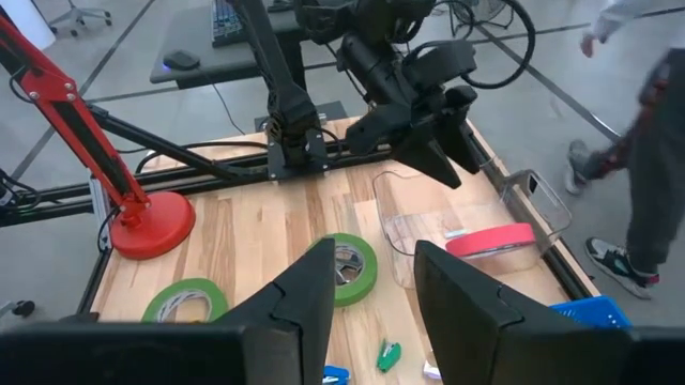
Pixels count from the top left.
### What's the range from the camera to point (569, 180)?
1.83 meters

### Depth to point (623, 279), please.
1.40 meters

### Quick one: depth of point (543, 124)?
2.20 meters

